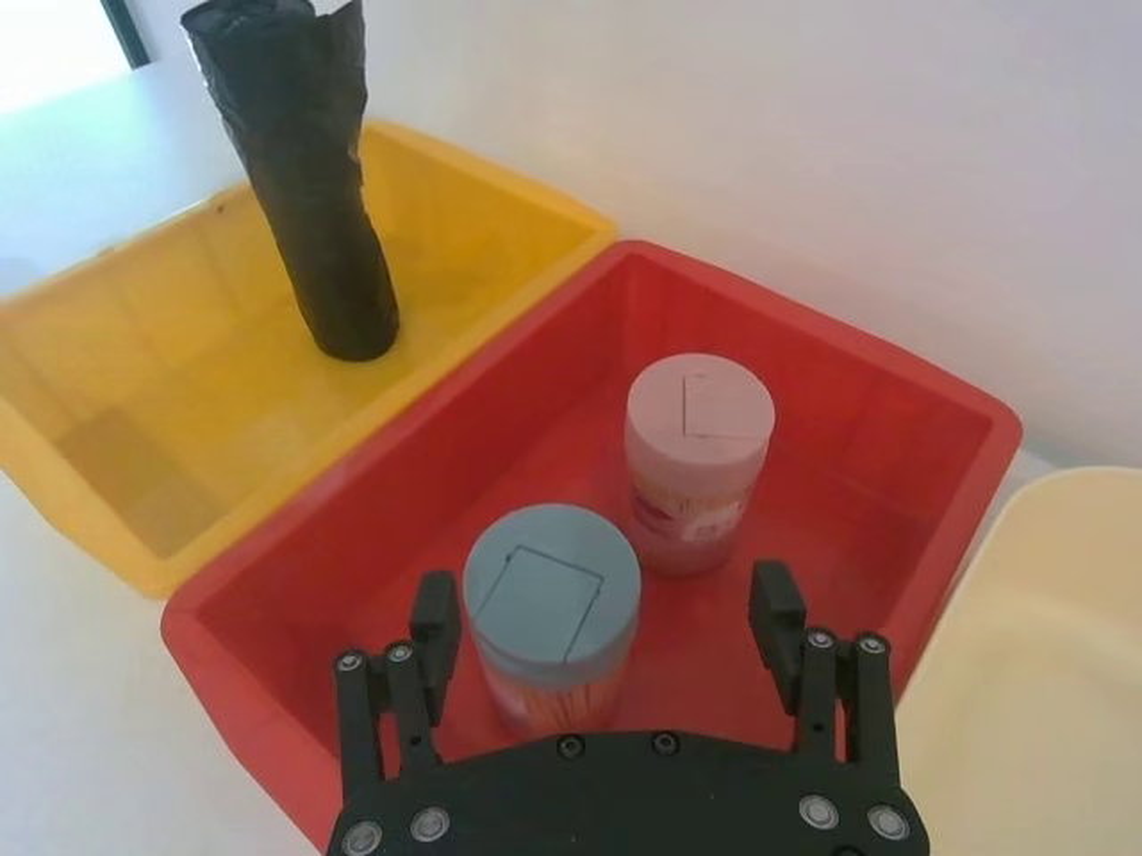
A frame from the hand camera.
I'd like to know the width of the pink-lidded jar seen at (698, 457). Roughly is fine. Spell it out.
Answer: Four centimetres
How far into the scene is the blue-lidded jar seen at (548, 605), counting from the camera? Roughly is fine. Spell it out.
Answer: Nineteen centimetres
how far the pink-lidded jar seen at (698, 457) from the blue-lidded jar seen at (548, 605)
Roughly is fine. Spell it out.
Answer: Seven centimetres
